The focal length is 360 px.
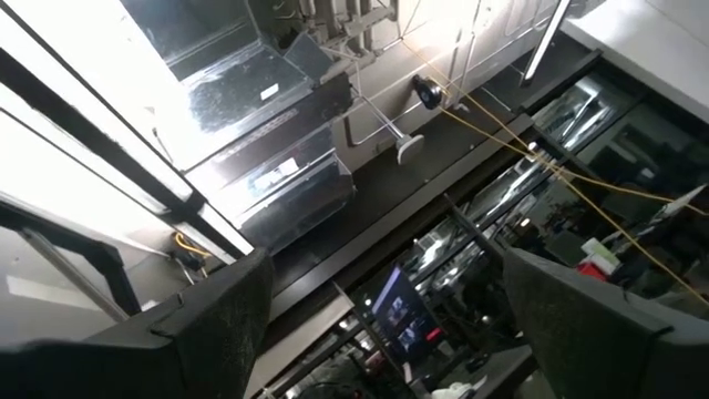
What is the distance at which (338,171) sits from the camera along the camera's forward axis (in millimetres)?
3382

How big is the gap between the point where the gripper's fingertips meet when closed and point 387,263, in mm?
3582

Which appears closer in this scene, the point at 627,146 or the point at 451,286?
the point at 451,286

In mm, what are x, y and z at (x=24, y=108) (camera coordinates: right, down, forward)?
(-878, -239, 925)

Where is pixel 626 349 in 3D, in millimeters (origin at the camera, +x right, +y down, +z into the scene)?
(48, 27, 64)

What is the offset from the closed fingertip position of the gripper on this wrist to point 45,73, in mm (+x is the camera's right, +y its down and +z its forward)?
(-804, -336, 782)

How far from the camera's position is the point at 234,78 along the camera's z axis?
1.75 m

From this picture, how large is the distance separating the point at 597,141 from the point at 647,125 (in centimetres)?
55.8

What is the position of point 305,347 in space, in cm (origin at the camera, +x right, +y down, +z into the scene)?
(-53.2, 140.4, 340.1)

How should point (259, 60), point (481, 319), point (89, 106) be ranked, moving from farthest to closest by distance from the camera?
1. point (481, 319)
2. point (259, 60)
3. point (89, 106)

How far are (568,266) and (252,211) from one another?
8.087ft

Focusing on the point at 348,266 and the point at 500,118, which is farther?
the point at 500,118

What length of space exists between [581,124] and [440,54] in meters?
2.13

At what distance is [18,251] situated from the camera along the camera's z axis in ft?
7.58

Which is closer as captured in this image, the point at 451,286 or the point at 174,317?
the point at 174,317

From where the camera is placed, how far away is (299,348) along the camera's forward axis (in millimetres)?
3404

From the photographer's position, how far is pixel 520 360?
1181 millimetres

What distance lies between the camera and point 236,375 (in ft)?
0.26

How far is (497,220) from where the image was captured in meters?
3.83

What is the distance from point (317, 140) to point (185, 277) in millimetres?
2044

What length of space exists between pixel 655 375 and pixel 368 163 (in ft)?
12.63

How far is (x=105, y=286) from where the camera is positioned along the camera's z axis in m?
0.88

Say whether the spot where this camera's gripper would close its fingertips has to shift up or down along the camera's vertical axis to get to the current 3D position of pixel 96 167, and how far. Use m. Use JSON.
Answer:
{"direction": "up", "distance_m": 0.127}

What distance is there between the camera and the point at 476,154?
12.355ft

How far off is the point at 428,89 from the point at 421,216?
1248mm

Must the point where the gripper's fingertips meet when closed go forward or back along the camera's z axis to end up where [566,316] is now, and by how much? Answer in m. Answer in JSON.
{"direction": "back", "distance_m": 0.030}

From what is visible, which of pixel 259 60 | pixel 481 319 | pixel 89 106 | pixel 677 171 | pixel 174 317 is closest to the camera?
pixel 174 317
